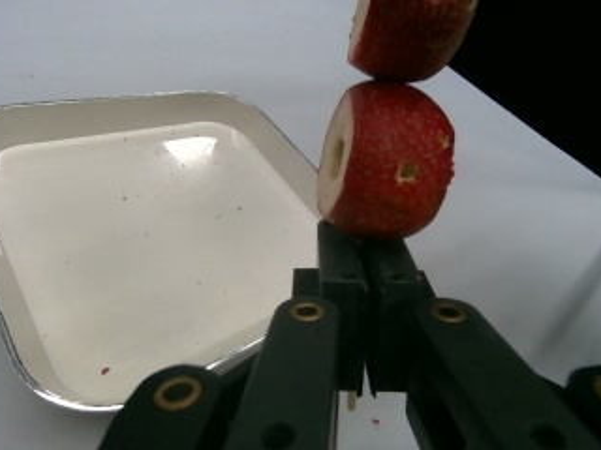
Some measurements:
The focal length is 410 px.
Comparing the spot at (x=528, y=252) with the spot at (x=14, y=173), the object at greater depth is the spot at (x=528, y=252).
The spot at (x=194, y=284) appears at a camera distance of 17.1 centimetres.
The estimated depth of the spot at (x=216, y=182) from the camera is 21.6 centimetres.
Measured from the camera, the spot at (x=228, y=336) is 16.0 centimetres away.
